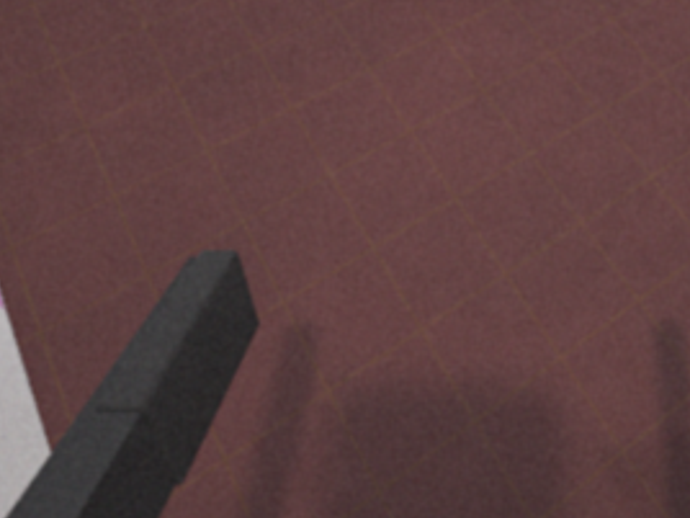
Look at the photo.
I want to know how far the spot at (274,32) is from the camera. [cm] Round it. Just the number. 26
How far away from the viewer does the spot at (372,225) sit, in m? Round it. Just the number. 0.22
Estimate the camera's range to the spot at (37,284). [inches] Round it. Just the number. 10
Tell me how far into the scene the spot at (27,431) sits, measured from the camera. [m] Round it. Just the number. 0.23
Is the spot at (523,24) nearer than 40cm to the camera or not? yes
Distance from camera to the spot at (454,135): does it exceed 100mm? yes
